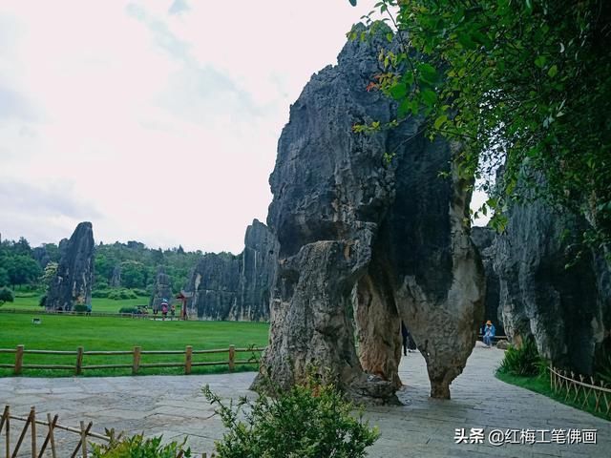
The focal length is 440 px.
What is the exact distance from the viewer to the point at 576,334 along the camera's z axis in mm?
11703

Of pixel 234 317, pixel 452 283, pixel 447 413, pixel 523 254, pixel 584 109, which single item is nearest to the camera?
pixel 584 109

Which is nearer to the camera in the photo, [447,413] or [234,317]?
[447,413]

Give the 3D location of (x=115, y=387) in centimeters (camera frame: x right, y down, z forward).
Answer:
(-466, 391, 1092)

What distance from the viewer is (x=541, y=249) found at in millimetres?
12289

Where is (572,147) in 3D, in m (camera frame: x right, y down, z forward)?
(2.96, -0.90, 4.93)

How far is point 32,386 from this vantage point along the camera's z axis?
10695mm

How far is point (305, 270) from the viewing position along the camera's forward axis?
10188mm

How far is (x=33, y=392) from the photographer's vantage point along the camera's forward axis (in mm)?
9945

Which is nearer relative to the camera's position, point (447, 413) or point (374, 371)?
point (447, 413)

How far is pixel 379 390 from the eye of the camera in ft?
30.1

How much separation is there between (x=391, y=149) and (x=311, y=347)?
213 inches

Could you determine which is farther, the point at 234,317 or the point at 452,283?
the point at 234,317

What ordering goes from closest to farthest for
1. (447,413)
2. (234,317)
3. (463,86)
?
(463,86), (447,413), (234,317)

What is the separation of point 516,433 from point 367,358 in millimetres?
4817

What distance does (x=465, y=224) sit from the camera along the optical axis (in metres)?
10.1

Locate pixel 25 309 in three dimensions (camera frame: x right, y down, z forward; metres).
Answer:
(-26.72, 7.69, 42.38)

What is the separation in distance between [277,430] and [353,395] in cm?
625

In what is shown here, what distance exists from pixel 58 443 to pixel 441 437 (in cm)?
555

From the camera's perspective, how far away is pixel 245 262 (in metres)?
49.7

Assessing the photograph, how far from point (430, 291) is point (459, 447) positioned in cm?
447

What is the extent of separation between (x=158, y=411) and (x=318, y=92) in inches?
333

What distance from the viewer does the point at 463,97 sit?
5.77 m
